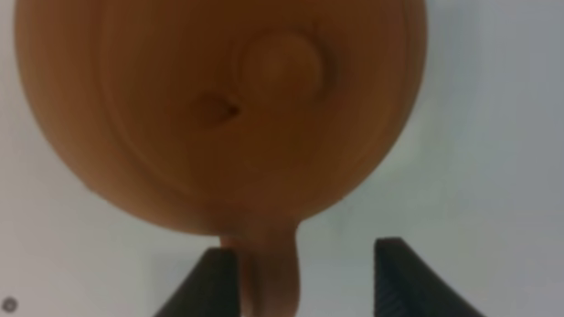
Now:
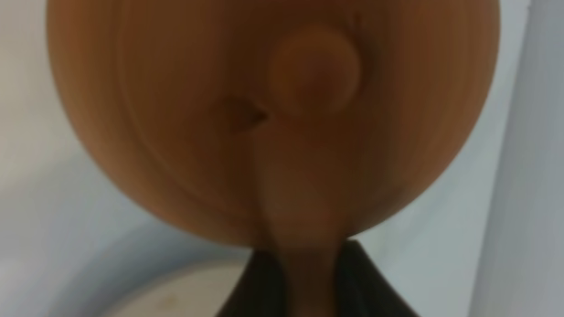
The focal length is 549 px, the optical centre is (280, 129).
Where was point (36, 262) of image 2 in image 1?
out of view
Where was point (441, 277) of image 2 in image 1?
out of view
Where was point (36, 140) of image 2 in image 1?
out of view
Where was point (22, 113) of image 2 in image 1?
out of view
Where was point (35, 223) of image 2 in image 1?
out of view
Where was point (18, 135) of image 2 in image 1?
out of view
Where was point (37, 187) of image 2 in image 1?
out of view
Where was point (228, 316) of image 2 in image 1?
on the gripper
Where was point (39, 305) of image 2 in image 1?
out of view
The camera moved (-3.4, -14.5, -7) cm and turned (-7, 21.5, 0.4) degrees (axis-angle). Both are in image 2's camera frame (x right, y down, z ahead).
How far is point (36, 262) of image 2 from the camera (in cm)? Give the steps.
Match in image 1: out of view, so can't triangulate
Depth: about 16.2 cm
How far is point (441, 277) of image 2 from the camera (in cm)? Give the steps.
Match in image 1: out of view, so can't triangulate
Depth: about 30.1 cm
